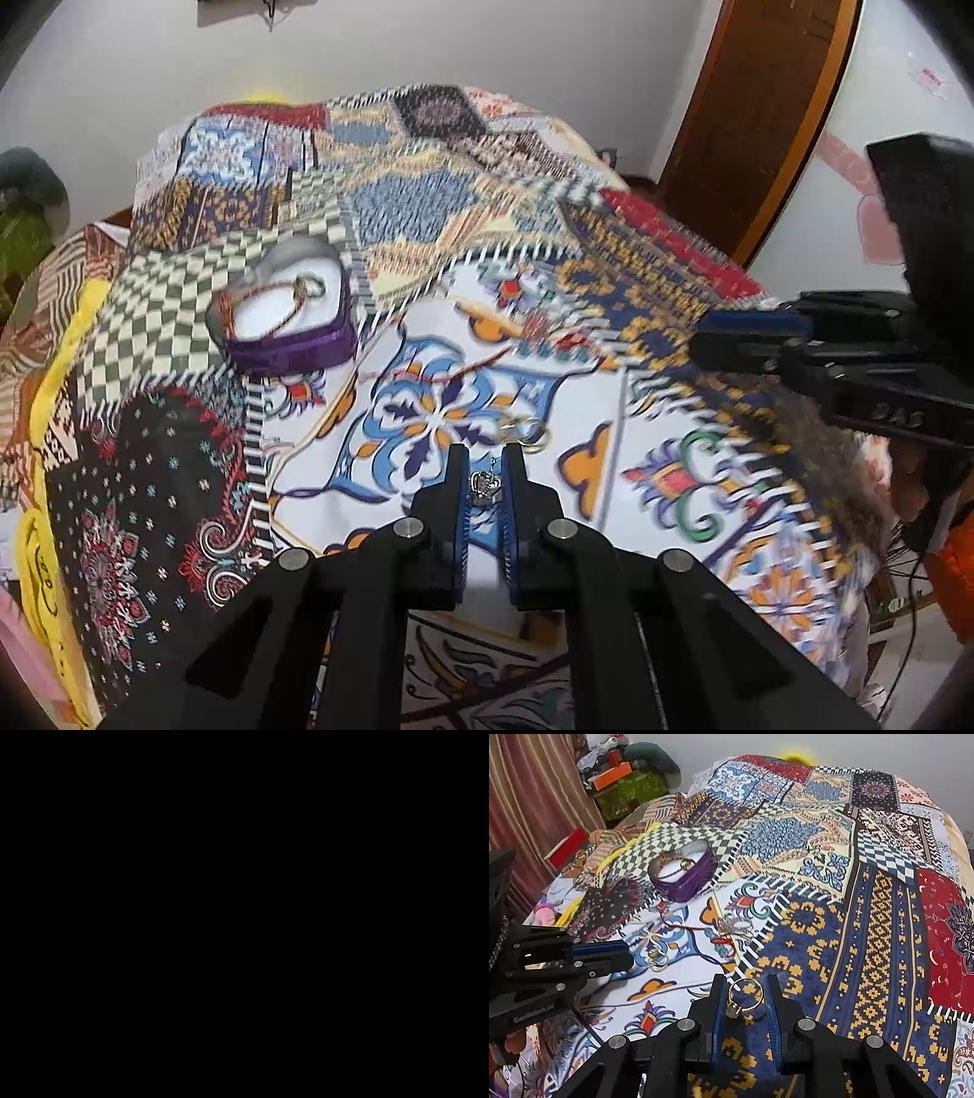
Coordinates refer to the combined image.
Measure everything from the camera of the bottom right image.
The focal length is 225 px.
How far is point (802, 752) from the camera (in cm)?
100.4
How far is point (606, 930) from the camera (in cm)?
27.0
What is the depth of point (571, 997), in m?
0.112
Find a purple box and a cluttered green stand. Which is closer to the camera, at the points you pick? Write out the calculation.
Purple box: at (690, 881), depth ~ 27.4 cm
Cluttered green stand: at (629, 787), depth ~ 120.7 cm
Compare the depths: 27.4 < 120.7
Closer to the camera: purple box
